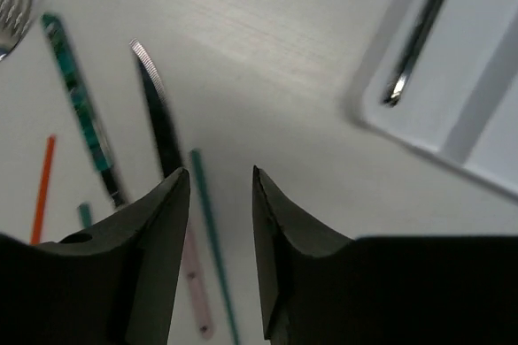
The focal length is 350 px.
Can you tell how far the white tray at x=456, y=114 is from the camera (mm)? From where the picture was taken, the white tray is about 243 mm away.
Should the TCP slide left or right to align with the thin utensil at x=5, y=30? To line up with the thin utensil at x=5, y=30, the gripper must shift left.
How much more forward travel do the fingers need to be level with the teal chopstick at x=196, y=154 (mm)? The forward distance from the fingertips along the approach axis to the teal chopstick at x=196, y=154 is 70 mm.
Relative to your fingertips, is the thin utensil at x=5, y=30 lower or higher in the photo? The thin utensil at x=5, y=30 is higher in the photo.
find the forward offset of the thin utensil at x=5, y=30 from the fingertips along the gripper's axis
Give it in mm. Counting only the direction the gripper points, the thin utensil at x=5, y=30 is ahead of the jaw tips by 130 mm.
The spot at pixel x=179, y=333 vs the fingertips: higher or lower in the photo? The spot at pixel x=179, y=333 is lower in the photo.
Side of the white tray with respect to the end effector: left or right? Measured against the claw, the white tray lies right.
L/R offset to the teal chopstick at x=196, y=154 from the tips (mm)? Lining my fingers up with the teal chopstick at x=196, y=154 takes a sideways move of 23 mm to the left.
